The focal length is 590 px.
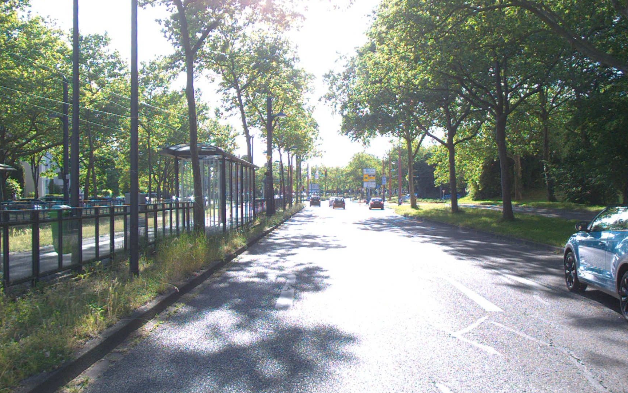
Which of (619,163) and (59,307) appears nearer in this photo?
(59,307)

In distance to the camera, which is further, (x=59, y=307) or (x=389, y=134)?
(x=389, y=134)

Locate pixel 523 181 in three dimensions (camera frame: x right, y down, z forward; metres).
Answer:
(22.92, -1.55, 63.95)

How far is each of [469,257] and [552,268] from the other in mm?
2424

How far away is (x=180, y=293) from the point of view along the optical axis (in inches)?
340

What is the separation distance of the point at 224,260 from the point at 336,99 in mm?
48872

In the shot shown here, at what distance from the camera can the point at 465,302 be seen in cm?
855

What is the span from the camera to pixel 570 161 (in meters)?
43.2

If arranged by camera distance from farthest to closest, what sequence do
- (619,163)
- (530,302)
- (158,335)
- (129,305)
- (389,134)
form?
(389,134)
(619,163)
(530,302)
(129,305)
(158,335)

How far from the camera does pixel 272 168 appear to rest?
3571cm

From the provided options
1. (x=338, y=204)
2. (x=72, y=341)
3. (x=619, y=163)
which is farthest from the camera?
(x=338, y=204)

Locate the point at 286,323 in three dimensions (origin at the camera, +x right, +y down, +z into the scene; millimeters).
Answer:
(-323, 1440, 6999)

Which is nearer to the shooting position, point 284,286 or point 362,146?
point 284,286

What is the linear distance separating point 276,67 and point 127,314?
1971 cm

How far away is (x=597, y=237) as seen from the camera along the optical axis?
8917 mm

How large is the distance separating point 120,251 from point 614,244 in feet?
26.9

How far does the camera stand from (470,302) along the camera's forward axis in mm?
8547

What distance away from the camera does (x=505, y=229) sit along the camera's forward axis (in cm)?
2318

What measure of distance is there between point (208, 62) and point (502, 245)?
50.6ft

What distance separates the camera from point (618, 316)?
7.79 metres

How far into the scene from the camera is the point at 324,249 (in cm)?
1688

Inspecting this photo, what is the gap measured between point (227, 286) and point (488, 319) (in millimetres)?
4422

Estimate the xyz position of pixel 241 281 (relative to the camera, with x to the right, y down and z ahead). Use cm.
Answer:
(-128, 143, 1036)
